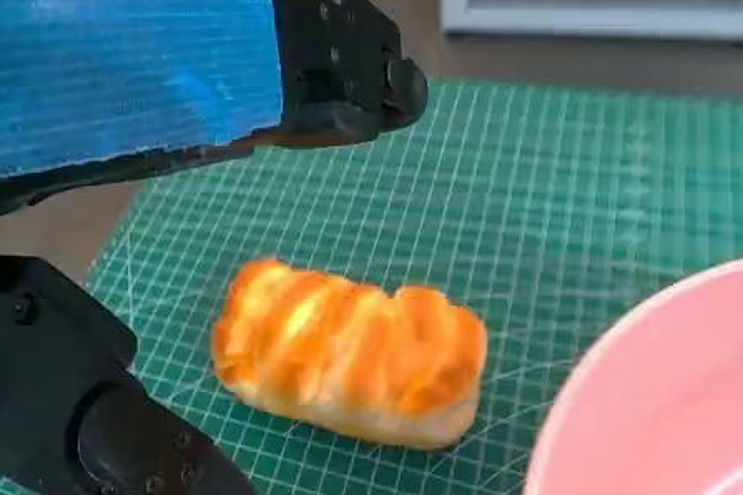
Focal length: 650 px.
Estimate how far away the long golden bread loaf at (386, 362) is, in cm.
25.6
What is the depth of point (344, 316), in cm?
25.2
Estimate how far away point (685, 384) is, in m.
0.195
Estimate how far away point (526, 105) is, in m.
0.361
